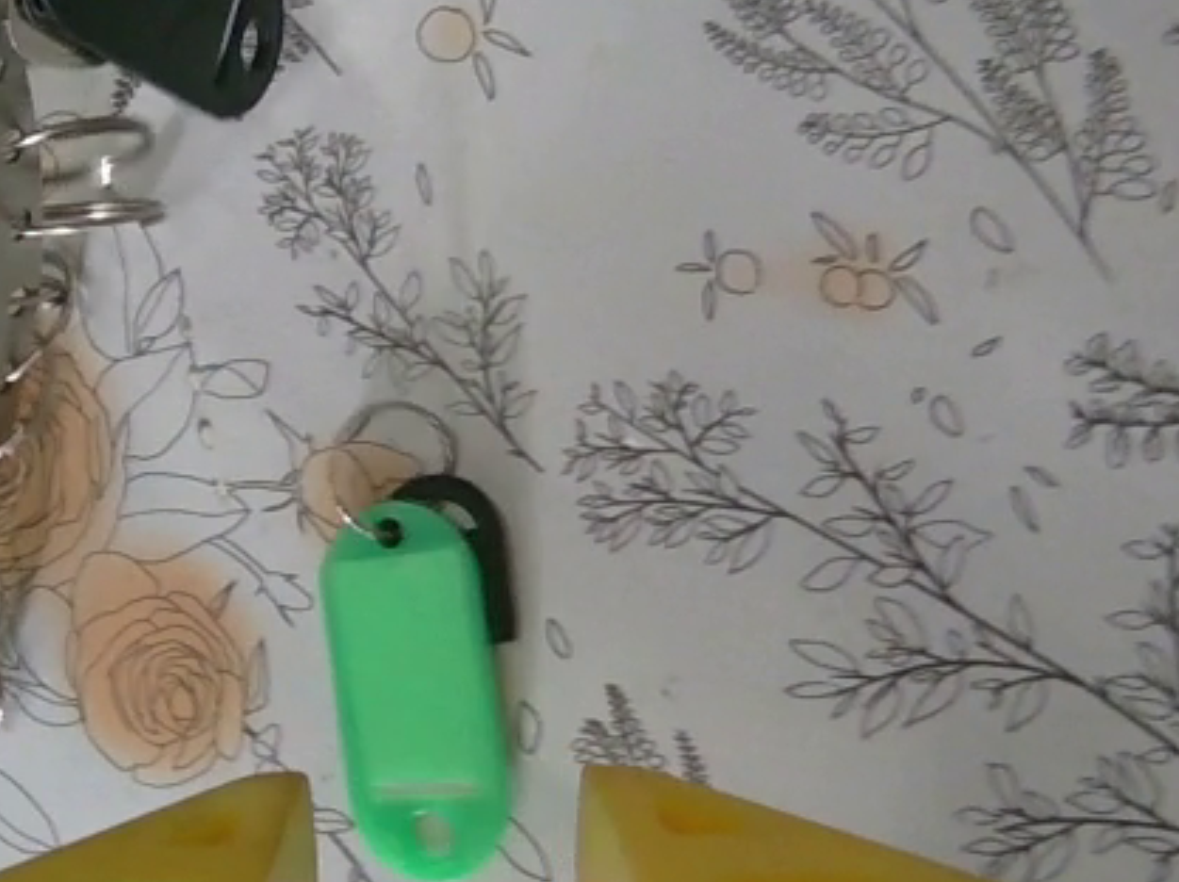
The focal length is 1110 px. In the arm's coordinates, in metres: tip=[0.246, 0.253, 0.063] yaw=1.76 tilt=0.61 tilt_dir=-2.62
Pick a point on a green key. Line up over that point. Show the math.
Green key: pixel (417, 688)
Going straight down, the gripper lands at: (531, 729)
Error right in the picture ~ -0.013 m
Error up in the picture ~ 0.006 m
Picture right, in the arm's axes = (cos(yaw), sin(yaw)) = (cos(1.76), sin(1.76)) = (-0.188, 0.982)
Picture up, in the arm's axes = (-sin(yaw), cos(yaw)) = (-0.982, -0.188)
Move = error right * picture right + error up * picture up = -0.013 * (-0.188, 0.982) + 0.006 * (-0.982, -0.188) = (-0.003, -0.014) m
Goal = tip + move = (0.246, 0.253) + (-0.003, -0.014) = (0.243, 0.239) m
Distance to move = sqrt((-0.003)**2 + (-0.014)**2) = 0.014 m
Lined up before the move (within 0.02 m)? 0.014 < 0.02, so yes
